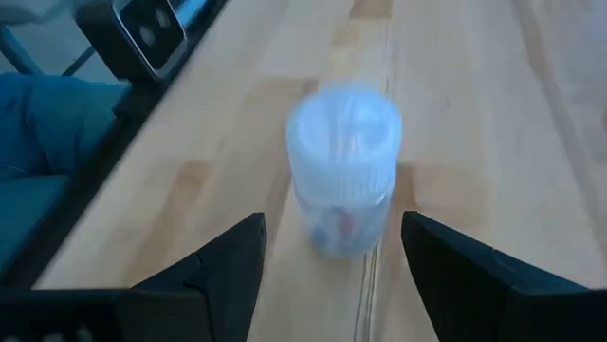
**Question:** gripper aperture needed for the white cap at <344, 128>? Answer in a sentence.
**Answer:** The real width of the white cap at <344, 128> is roughly 3.0 centimetres.

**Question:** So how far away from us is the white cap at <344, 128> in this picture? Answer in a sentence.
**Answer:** The camera sees the white cap at <344, 128> at a depth of 8.3 centimetres.

